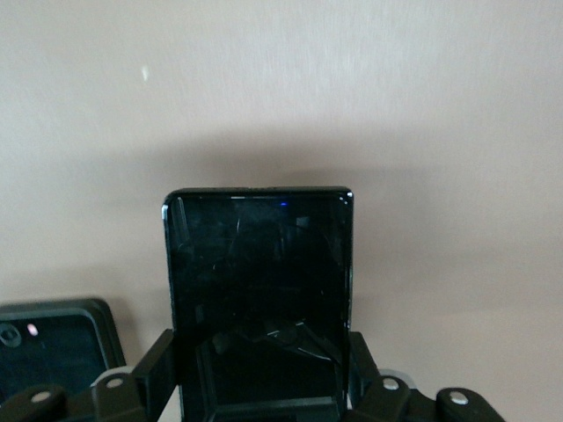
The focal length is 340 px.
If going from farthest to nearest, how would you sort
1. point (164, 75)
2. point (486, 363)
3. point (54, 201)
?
point (486, 363)
point (54, 201)
point (164, 75)

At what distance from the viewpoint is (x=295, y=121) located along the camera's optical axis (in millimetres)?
167

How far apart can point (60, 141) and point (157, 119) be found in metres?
0.053

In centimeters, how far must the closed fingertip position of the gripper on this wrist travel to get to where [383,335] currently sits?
7.9

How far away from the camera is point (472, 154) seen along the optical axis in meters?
0.170

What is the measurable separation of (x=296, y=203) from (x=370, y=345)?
0.127m

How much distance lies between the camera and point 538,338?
20.1 cm

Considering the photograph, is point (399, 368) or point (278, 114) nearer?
point (278, 114)

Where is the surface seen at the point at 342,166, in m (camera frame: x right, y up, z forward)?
(0.030, 0.024, 0.173)

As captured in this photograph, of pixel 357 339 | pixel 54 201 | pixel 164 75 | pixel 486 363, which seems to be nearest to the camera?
pixel 357 339

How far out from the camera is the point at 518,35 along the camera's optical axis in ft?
0.504

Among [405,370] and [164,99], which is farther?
[405,370]

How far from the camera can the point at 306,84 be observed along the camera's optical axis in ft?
0.530

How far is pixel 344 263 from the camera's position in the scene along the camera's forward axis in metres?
0.124

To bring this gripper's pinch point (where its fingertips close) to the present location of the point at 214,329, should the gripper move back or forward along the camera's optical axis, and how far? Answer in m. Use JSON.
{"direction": "back", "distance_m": 0.035}

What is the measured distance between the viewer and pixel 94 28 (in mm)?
156

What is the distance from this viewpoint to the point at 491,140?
0.167 meters

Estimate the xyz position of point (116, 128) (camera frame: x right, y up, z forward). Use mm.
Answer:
(-84, 43, 170)

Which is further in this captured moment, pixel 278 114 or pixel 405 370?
pixel 405 370

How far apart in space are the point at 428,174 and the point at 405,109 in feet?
0.116

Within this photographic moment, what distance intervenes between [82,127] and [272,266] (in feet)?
0.407

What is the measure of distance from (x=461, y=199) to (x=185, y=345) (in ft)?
0.492

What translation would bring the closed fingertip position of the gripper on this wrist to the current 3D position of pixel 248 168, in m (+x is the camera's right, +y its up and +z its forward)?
(-0.008, 0.086, 0.010)

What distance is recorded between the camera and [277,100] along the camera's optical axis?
0.164 metres

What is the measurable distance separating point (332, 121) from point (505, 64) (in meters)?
0.084

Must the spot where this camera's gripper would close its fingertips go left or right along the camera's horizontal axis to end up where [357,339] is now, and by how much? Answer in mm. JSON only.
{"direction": "right", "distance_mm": 41}

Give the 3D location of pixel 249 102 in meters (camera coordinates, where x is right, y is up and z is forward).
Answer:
(-0.017, 0.054, 0.164)
